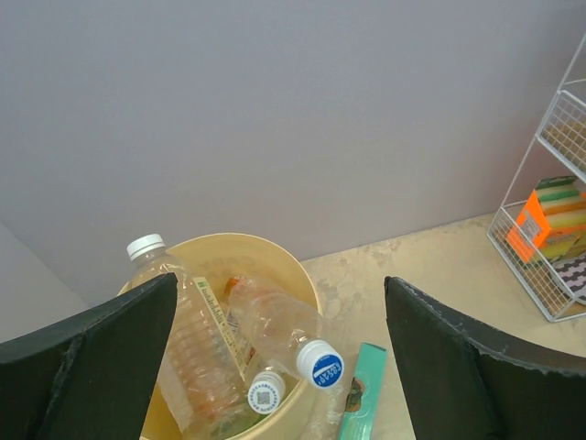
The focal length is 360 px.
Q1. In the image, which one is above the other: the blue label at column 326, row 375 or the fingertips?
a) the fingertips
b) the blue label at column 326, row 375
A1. a

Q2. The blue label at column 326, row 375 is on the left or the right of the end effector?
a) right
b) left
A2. a

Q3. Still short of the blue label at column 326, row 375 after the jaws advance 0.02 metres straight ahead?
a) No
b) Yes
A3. a

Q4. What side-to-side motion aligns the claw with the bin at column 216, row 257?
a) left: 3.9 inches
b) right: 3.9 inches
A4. a

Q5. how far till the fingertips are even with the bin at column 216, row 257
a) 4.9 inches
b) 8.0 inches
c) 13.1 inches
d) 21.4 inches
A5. b

